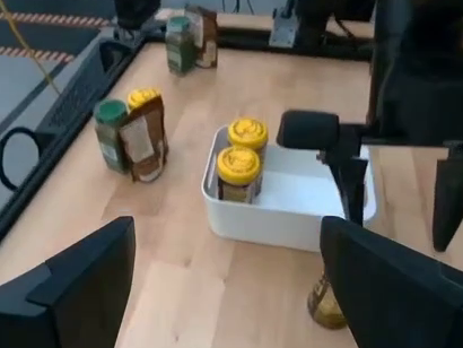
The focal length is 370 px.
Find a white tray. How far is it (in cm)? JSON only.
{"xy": [276, 222], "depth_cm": 41.5}
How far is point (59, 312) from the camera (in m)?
0.060
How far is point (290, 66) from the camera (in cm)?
74.4
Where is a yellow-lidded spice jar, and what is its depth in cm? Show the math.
Position in the image: (238, 159)
Edge pixels: (238, 147), (238, 201)
Apparent size = 201 - 147 = 54 px
Real size ≈ 6.1 cm
Distance from the camera = focal length * real size / apparent size = 370 * 6.1 / 54 = 41.8 cm
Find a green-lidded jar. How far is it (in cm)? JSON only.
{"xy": [111, 110], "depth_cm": 49.5}
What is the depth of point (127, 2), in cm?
253.6
